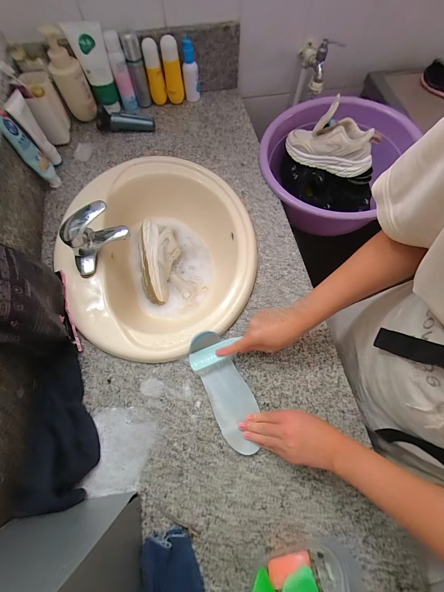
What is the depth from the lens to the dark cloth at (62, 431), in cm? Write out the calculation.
Edges: (72, 344), (43, 515)
Actual span across the line of sight ~ 30.1 cm
Apparent span = sqrt((72 - 43)**2 + (515 - 344)**2) = 173 px
Focal length ~ 260 px
Depth = focal length * actual span / apparent span = 260 * 30.1 / 173 = 45.2 cm
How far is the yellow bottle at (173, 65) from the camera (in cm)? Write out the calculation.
Edges: (166, 34), (177, 104)
Actual span across the line of sight ~ 20.0 cm
Apparent span = sqrt((177 - 166)**2 + (104 - 34)**2) = 71 px
Depth = focal length * actual span / apparent span = 260 * 20.0 / 71 = 73.2 cm
